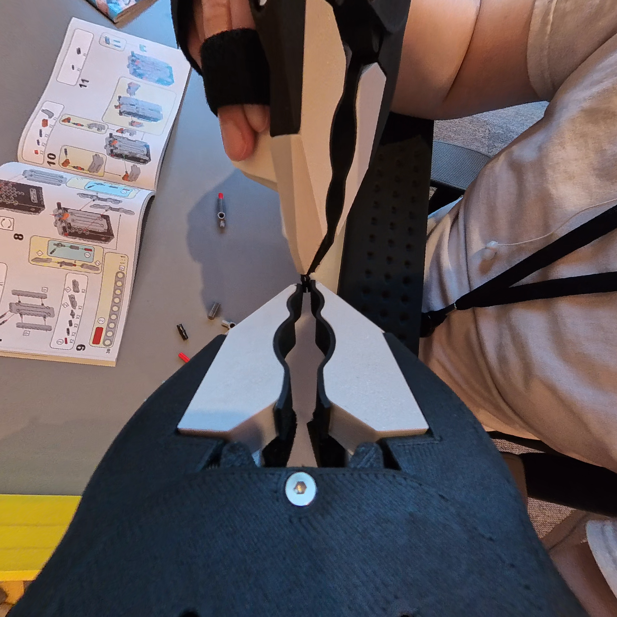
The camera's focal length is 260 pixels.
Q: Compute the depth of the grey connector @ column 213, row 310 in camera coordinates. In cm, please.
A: It's 26.2 cm away.
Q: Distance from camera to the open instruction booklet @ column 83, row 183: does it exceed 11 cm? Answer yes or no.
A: yes
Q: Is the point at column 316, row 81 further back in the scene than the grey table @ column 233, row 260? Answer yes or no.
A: no
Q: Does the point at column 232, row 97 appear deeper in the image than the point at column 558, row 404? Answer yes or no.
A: no
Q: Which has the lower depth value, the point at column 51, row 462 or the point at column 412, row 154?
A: The closer one is the point at column 51, row 462.
